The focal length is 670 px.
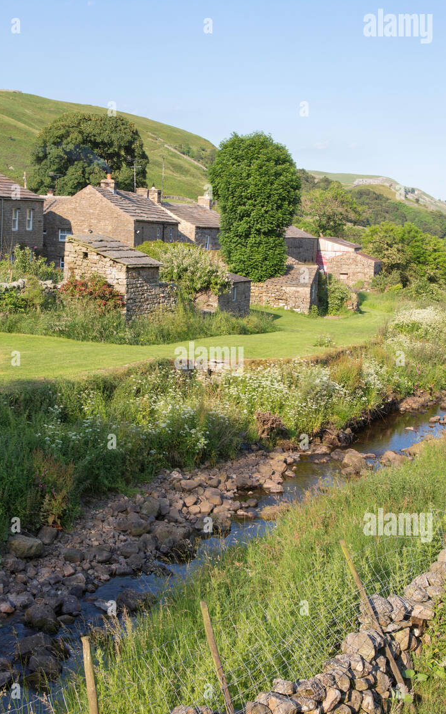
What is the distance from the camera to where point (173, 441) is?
50.7 ft

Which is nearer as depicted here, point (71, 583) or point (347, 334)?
point (71, 583)

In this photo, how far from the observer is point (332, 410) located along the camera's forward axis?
748 inches

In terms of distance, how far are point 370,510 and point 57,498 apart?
5.34 m

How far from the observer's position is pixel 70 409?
1460cm

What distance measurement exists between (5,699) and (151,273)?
19196 millimetres

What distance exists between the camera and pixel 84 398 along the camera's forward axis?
1502 centimetres

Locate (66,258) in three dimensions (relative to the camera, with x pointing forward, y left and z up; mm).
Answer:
(24288, 5677, 3579)

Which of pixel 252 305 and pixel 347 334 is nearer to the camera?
pixel 347 334

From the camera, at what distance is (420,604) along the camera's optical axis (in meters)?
7.18

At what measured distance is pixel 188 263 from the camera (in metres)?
27.9

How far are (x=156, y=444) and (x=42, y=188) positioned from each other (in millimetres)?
55779

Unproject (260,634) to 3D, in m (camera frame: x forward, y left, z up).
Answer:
(6.78, -0.39, -2.87)

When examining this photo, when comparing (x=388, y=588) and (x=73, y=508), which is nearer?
(x=388, y=588)

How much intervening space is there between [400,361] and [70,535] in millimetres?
16236

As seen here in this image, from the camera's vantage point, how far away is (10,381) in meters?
15.0

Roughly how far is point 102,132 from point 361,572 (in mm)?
66082

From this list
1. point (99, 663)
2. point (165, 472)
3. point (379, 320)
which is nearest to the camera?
point (99, 663)

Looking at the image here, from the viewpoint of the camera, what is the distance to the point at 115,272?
23549mm

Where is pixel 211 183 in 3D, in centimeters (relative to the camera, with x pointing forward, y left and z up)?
(4516, 80, 1153)

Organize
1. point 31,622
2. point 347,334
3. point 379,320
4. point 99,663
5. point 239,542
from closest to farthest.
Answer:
1. point 99,663
2. point 31,622
3. point 239,542
4. point 347,334
5. point 379,320

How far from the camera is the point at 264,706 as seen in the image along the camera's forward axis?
5.55 meters

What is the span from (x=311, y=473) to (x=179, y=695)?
32.8ft
